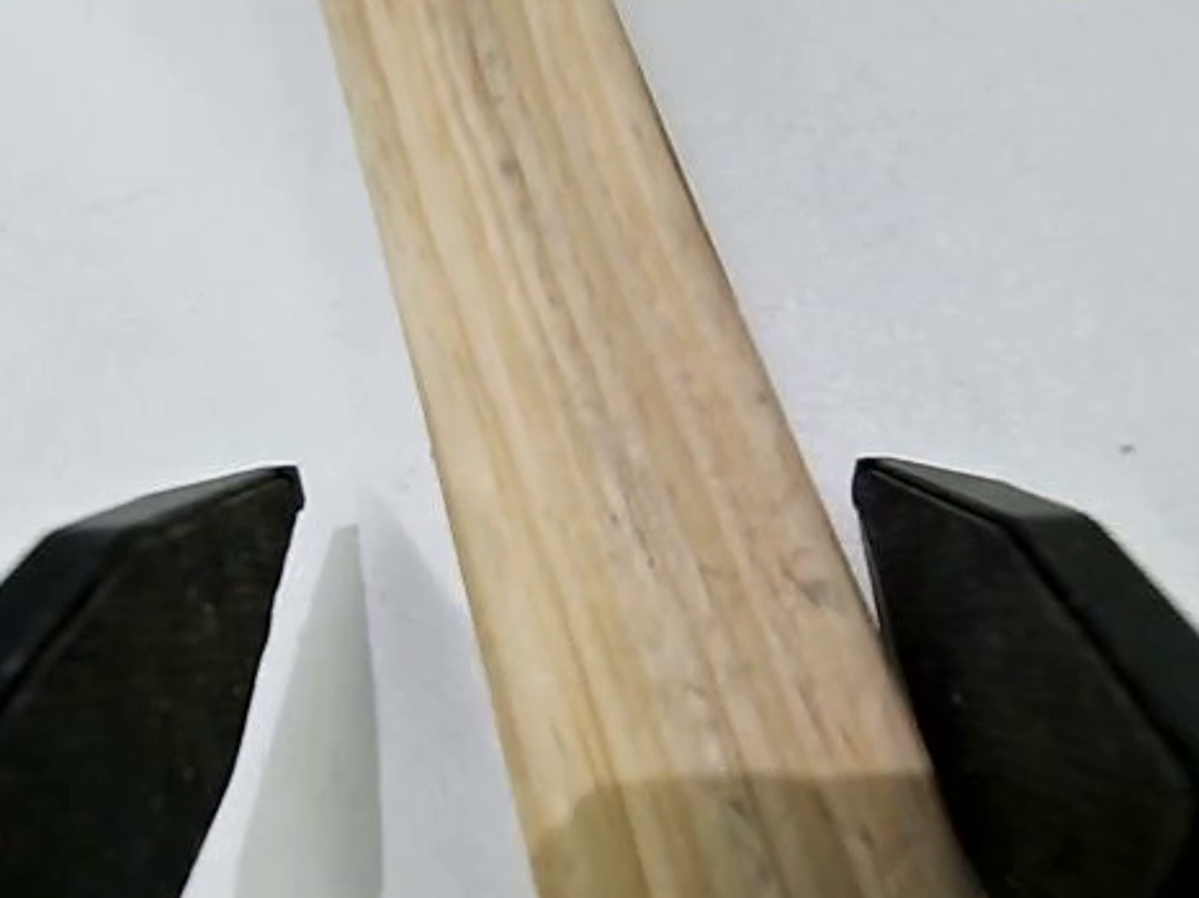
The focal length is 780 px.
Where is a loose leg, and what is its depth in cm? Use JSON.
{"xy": [585, 412], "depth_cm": 8.7}
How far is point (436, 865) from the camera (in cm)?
9.5
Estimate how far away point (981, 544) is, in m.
0.07
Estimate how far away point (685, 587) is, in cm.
8.1
